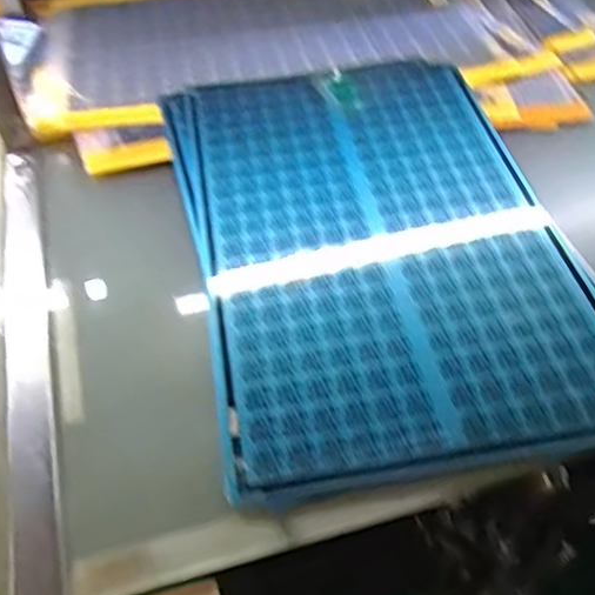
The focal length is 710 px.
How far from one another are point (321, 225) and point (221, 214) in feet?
0.288

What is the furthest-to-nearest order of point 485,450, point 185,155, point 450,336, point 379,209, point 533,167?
point 533,167, point 185,155, point 379,209, point 450,336, point 485,450

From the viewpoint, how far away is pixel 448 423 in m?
0.477

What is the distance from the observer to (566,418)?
47.7cm

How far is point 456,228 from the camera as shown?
1.002 m

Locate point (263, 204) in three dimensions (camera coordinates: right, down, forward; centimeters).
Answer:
(-3.0, -8.3, 64.6)

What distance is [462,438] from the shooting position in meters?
0.467

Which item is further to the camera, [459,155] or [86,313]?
[86,313]

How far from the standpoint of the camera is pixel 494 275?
1.895 ft

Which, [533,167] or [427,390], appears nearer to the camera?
[427,390]

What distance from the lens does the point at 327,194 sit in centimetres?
65.6

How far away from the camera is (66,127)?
2.335ft

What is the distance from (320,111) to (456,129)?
0.466 ft

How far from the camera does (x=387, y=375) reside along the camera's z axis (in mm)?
512

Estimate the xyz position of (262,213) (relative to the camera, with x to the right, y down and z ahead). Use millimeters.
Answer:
(-30, -74, 639)

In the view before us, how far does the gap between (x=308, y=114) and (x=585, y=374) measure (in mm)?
393

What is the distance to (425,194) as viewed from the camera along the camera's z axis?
2.151 feet

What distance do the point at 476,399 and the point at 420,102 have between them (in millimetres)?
385

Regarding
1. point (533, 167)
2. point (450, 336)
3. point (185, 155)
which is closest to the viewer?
point (450, 336)

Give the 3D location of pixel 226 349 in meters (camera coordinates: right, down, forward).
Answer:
(-0.053, 0.040, 0.537)

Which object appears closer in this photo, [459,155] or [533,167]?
[459,155]

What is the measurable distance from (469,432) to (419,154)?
0.326m

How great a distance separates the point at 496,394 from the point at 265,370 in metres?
0.167
